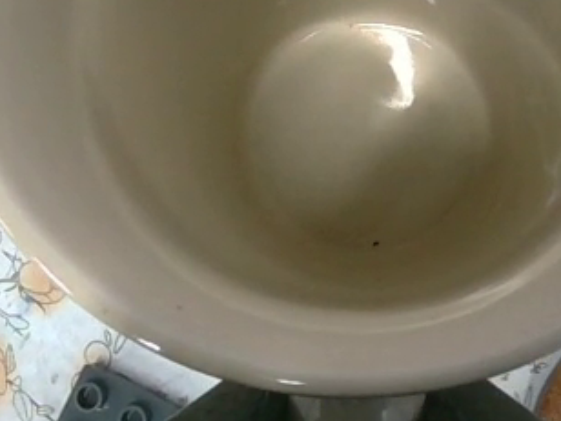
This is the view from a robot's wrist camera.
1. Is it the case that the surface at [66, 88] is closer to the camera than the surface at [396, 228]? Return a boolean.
True
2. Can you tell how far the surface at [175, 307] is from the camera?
Approx. 8.1 centimetres
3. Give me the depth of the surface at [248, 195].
Approx. 14.1 centimetres
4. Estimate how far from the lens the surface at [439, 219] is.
Approx. 14.1 centimetres
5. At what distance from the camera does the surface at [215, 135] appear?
Approx. 13.6 centimetres
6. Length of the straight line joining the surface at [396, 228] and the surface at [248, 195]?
Approx. 2.7 centimetres
